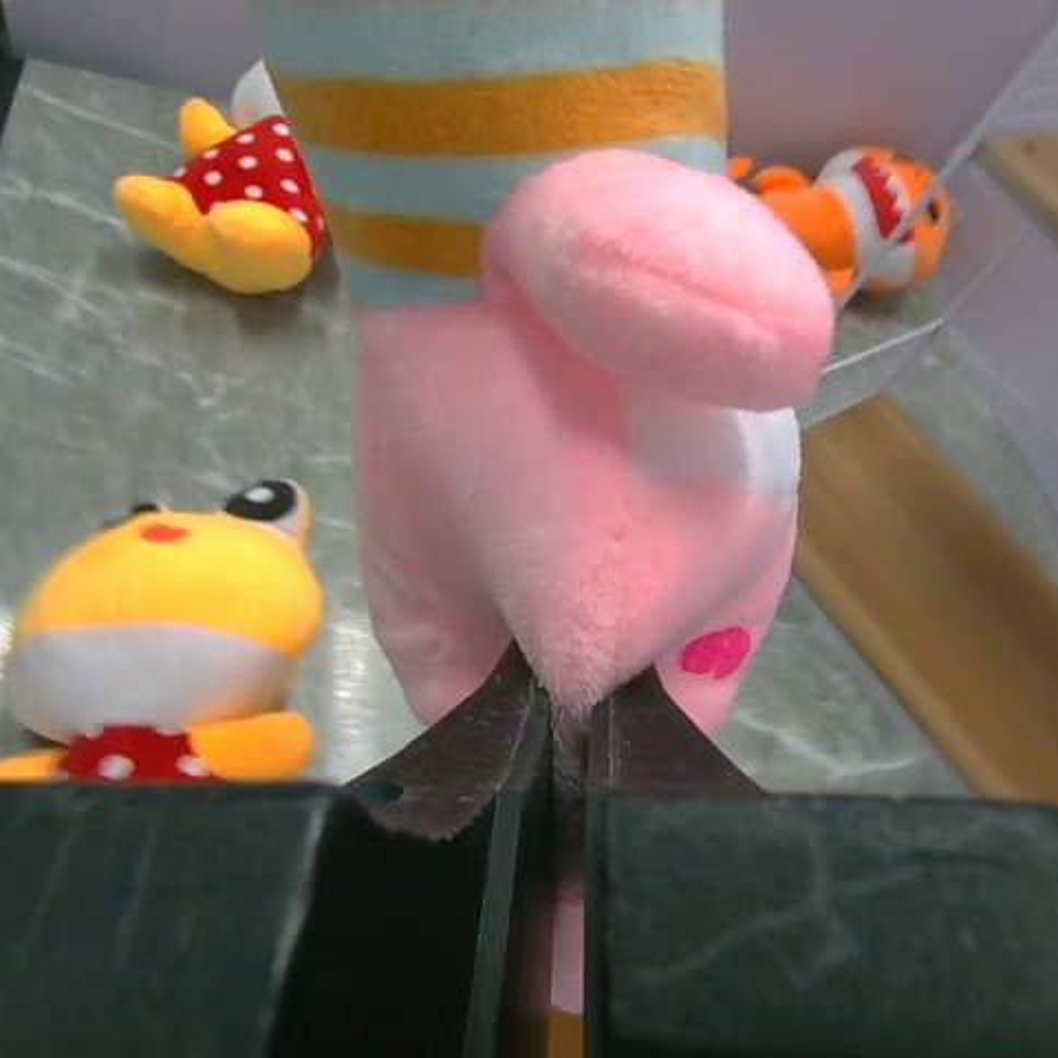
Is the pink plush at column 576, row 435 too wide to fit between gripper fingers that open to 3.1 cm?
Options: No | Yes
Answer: Yes
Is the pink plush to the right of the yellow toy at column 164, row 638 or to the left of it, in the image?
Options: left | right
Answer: right
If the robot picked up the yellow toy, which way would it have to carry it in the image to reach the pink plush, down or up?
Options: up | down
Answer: up
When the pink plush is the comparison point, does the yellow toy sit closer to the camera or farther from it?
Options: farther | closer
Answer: farther
